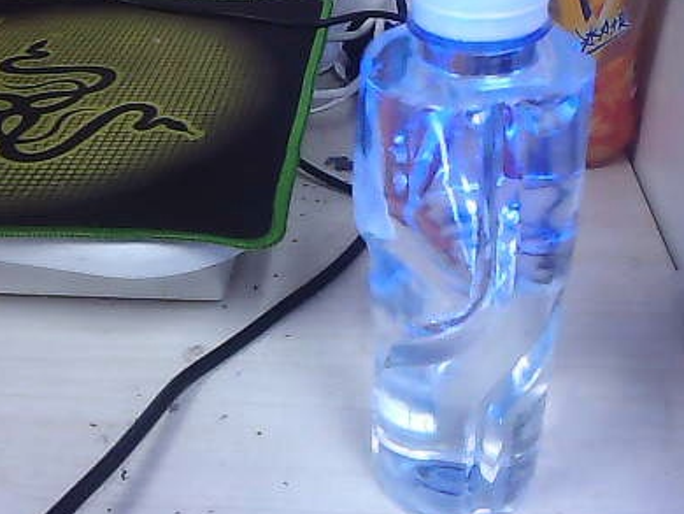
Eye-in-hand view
Looking through the camera, pixel (644, 469) is about 27.7 cm away.
Measured point to point, pixel (327, 11) and pixel (591, 53) are 15.0 cm apart.
Pixel (362, 362) appears at a camera distance of 32.0 cm.
The distance between the lens and pixel (591, 53) is 39.8 cm.
From the viewpoint of this photo, pixel (591, 506) is 26.5 cm away.
Of pixel (327, 11) and pixel (612, 397), the more remote from the camera is pixel (327, 11).
The distance between the lens and pixel (420, 237) is 19.5 cm.
